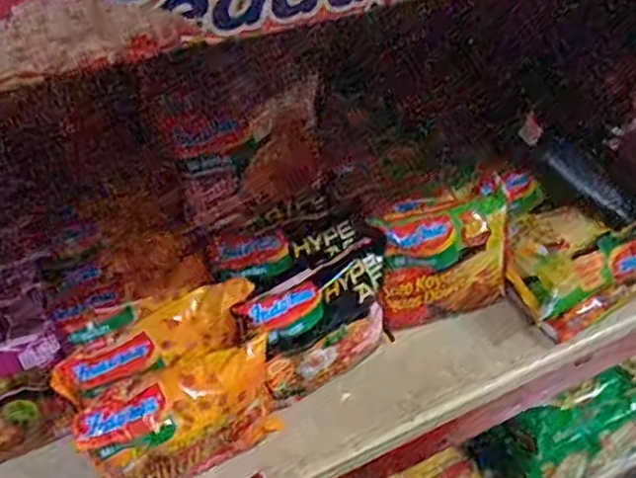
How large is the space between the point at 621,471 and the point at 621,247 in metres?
0.502

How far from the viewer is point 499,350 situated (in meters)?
0.565

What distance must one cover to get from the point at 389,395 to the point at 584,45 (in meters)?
0.341

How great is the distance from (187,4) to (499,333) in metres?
0.449

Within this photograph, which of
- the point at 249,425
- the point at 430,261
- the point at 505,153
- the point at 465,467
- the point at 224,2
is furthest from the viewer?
the point at 465,467

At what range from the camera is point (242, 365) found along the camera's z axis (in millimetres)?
450

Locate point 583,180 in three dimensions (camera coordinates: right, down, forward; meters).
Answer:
(0.232, -0.051, 0.588)

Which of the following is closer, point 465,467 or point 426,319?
point 426,319

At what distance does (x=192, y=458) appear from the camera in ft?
1.505

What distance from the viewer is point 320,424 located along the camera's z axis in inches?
20.90

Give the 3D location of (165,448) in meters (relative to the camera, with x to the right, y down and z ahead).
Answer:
(-0.100, 0.138, 0.442)

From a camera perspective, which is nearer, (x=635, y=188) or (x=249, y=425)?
(x=249, y=425)

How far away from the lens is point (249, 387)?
45.4cm

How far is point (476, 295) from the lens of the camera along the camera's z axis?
57.9 centimetres

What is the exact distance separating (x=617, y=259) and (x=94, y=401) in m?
0.430

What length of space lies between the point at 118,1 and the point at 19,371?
0.335 metres

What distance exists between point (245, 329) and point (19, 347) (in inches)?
6.02

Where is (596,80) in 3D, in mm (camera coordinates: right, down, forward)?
(243, -138, 585)

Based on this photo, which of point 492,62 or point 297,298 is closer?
point 297,298

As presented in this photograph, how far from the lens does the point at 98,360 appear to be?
449 mm

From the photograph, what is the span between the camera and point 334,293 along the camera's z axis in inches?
19.77

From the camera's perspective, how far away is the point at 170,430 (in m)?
0.424

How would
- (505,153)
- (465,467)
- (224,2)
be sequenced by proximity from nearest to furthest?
(224,2)
(505,153)
(465,467)
